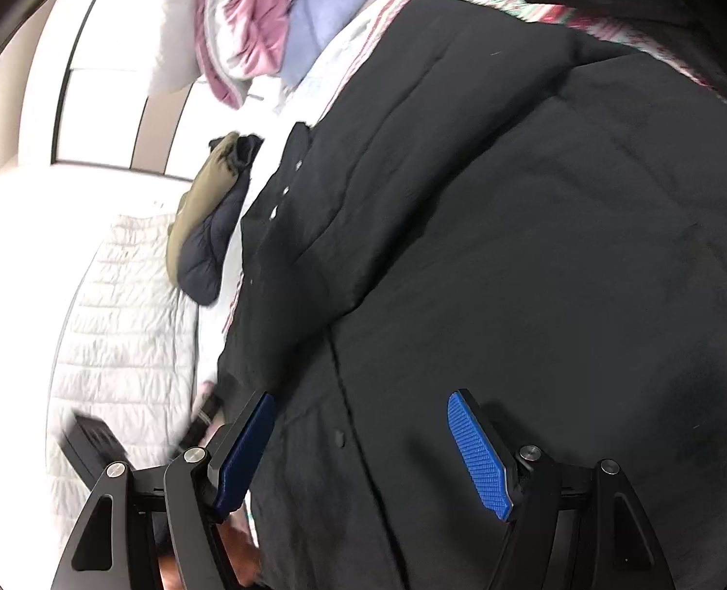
Query: Along the viewing direction, how far away is pixel x=416, y=264? Answer in a sentence.
Result: Pixel x=416, y=264 appears at a camera distance of 17.8cm.
Query: Along the viewing direction, how far away is pixel x=165, y=101? Answer in a sentence.
Result: Pixel x=165, y=101 appears at a camera distance of 134.5cm.
Query: Along the viewing direction, how far away is pixel x=172, y=372? Answer in a sentence.
Result: Pixel x=172, y=372 appears at a camera distance of 87.0cm.
Query: Along the viewing direction, how far away is pixel x=113, y=233? Answer in a sentence.
Result: Pixel x=113, y=233 appears at a camera distance of 116.3cm.
Query: Along the viewing direction, how far away is pixel x=243, y=178? Answer in a sentence.
Result: Pixel x=243, y=178 appears at a camera distance of 73.3cm.
Query: Along the viewing direction, how far away is pixel x=198, y=200? Answer in a sentence.
Result: Pixel x=198, y=200 appears at a camera distance of 78.8cm.
Query: distance from camera to pixel x=428, y=327? Answer in a sentence.
Result: From where the picture was taken, pixel x=428, y=327 is about 16.3cm away.
